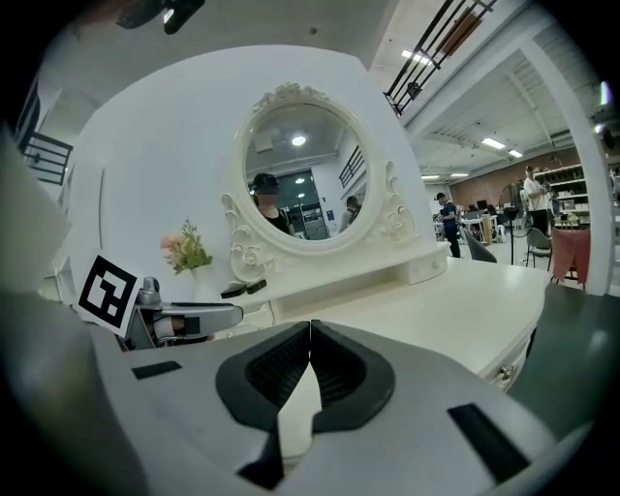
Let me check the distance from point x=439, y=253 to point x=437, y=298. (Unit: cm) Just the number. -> 17.4
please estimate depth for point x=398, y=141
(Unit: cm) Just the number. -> 49.3
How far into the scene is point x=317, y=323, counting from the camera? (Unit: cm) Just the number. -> 9.8
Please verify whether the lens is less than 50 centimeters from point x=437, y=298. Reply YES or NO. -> YES
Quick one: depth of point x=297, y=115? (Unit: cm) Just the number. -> 47.8
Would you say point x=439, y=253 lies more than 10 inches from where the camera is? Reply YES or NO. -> YES
